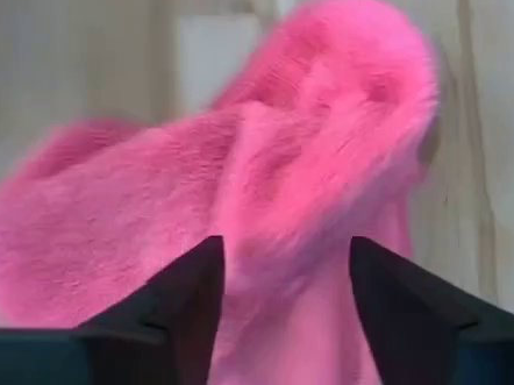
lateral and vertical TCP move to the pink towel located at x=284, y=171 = 0.0 cm left, 1.4 cm up
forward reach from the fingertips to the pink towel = 4.0 cm
